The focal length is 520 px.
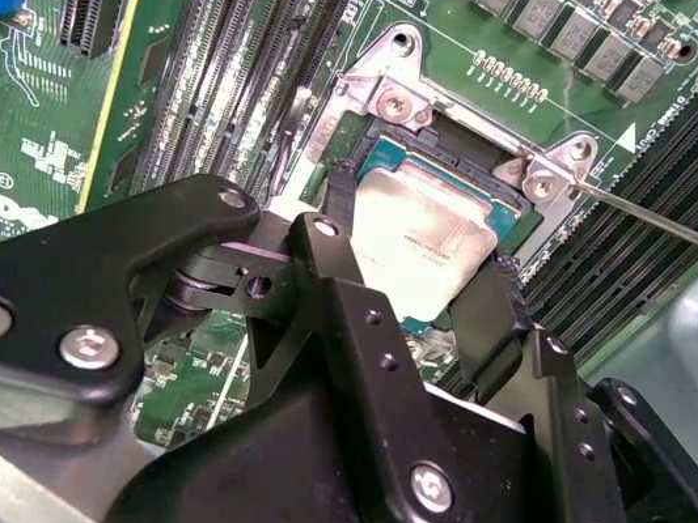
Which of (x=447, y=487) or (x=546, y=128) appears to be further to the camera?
(x=546, y=128)

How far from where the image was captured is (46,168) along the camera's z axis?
0.15 m

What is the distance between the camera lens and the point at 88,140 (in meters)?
0.15

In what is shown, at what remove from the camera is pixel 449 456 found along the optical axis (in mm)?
66

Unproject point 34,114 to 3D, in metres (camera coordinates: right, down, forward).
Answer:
(-0.084, -0.039, 0.142)

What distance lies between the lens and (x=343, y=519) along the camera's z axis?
6.0cm

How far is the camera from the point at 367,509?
0.06 m

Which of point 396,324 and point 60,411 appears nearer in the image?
point 60,411

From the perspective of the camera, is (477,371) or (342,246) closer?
(342,246)

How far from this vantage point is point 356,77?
0.13 metres

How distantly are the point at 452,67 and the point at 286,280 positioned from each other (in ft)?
0.23

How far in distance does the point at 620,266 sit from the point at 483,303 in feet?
0.17

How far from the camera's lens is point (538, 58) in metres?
0.13

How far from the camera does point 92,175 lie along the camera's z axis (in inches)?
4.52

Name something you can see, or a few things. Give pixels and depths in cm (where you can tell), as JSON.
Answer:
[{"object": "cpu", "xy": [414, 232], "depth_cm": 14.5}, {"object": "thin metal lever", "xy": [689, 232]}]

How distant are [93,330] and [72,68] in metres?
0.10

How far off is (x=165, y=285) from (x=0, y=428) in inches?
1.46

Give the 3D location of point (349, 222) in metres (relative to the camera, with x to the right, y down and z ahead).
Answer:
(0.000, -0.009, 0.120)
